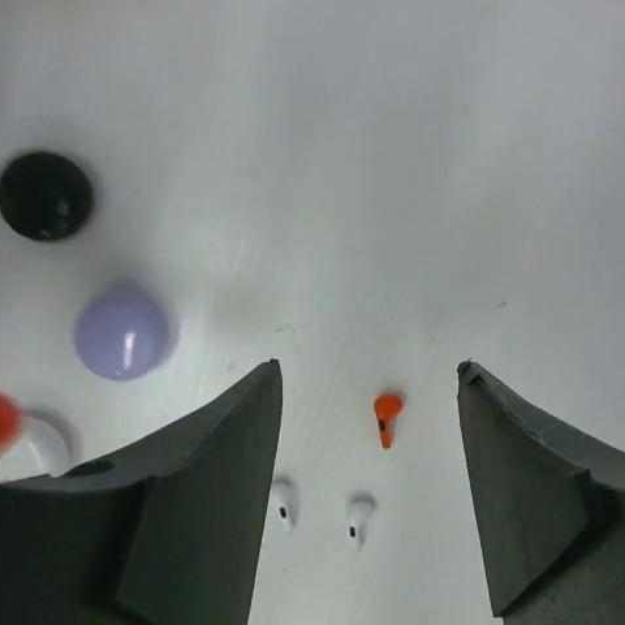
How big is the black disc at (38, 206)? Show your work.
Actual size ≈ 4.7 cm
Edges: (24, 236), (63, 158)
Apparent size = √((63 - 24)² + (236 - 158)²) = 87 px
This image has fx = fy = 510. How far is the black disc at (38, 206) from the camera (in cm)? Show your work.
Depth = focal length × actual size / apparent size = 510 × 4.7 / 87 = 27.6 cm
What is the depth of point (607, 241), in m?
0.28
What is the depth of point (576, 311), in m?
0.29
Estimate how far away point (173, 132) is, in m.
0.28
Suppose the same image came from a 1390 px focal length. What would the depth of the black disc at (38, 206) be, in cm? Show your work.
Depth = focal length × actual size / apparent size = 1390 × 4.7 / 87 = 75.1 cm
